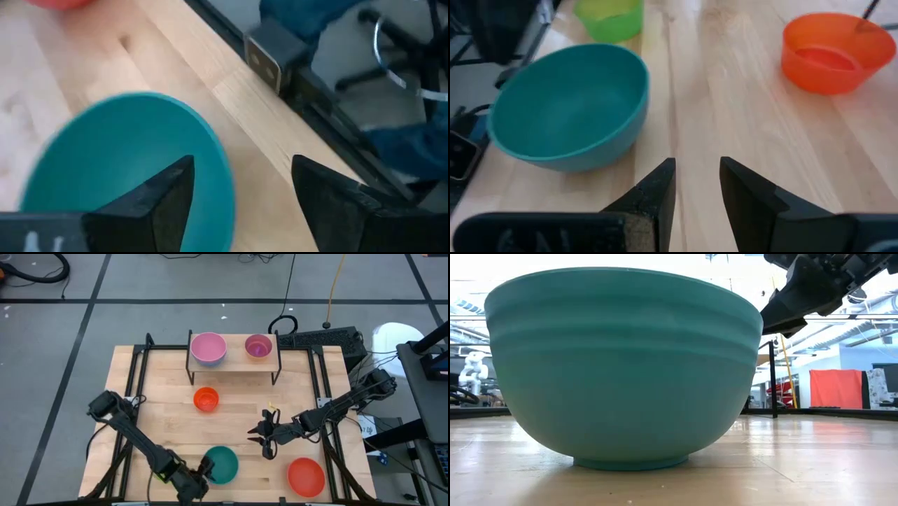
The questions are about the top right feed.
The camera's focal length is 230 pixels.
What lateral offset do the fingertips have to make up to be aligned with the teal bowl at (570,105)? left by 13.6cm
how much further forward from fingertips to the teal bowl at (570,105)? roughly 16.6cm
